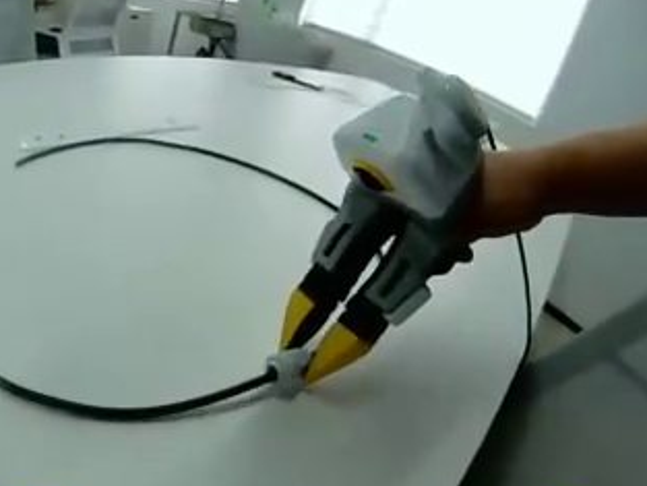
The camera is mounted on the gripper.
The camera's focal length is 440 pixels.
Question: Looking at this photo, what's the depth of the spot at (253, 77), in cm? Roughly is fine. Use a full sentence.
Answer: Along the camera's viewing axis, the spot at (253, 77) is 122 cm out.

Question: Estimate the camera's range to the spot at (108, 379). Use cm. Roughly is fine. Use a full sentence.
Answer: The camera is separated from the spot at (108, 379) by 24 cm.

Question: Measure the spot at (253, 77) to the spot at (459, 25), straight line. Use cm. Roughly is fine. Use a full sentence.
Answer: As the crow flies, the spot at (253, 77) to the spot at (459, 25) is 168 cm.

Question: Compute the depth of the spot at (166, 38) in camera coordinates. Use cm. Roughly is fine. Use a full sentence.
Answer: Measured from the camera, the spot at (166, 38) is 349 cm away.

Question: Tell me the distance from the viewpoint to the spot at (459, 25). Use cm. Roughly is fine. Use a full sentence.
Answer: In camera coordinates, the spot at (459, 25) has a depth of 229 cm.

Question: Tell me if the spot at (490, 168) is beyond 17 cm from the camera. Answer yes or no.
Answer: yes

